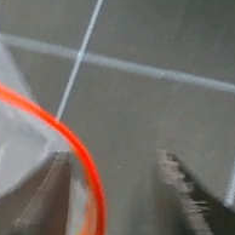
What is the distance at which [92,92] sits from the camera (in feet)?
0.937

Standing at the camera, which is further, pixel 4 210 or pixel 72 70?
pixel 72 70

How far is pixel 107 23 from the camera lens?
11.73 inches

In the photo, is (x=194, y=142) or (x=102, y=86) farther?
(x=102, y=86)

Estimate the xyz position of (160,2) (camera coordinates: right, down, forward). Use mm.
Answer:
(27, -71, 295)

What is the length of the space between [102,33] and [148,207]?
4.39 inches

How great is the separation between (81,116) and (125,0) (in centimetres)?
8.0

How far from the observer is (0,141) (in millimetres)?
284

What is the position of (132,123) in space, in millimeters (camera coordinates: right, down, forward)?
(9, 3, 275)

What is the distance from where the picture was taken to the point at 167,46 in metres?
0.285

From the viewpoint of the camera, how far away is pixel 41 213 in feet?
0.332

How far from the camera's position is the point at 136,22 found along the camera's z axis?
0.294 meters

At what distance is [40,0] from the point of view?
1.025 ft

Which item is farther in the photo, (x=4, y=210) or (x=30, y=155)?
(x=30, y=155)

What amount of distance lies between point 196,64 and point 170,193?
0.171m

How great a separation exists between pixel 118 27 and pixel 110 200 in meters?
0.107

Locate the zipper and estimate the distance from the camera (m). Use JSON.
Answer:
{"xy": [97, 206], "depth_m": 0.264}

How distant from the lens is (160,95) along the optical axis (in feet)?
0.909
